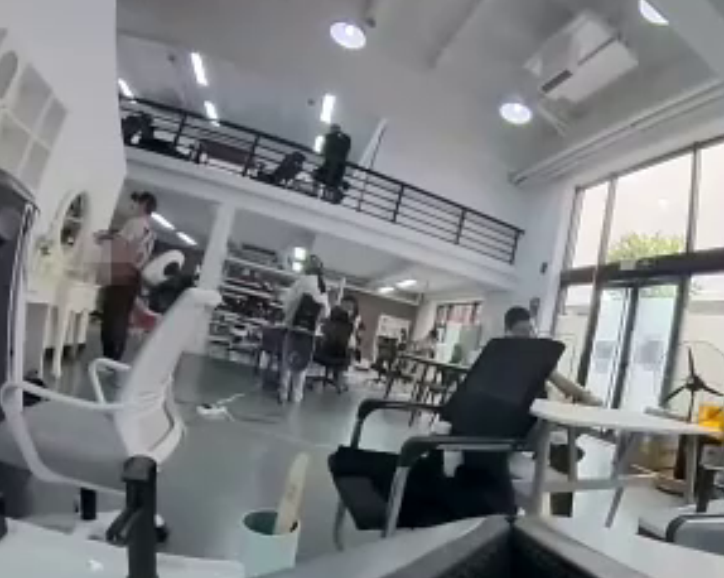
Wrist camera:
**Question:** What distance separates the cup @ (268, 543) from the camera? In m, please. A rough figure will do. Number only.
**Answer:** 0.45

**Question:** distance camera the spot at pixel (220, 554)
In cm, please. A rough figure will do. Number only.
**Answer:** 126

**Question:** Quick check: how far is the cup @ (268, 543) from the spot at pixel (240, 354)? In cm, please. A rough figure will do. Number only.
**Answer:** 561

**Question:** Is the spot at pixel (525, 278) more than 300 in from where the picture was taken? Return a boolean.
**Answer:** false

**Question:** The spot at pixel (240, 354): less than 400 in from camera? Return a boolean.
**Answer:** true

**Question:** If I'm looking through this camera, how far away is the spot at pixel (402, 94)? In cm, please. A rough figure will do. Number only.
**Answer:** 641

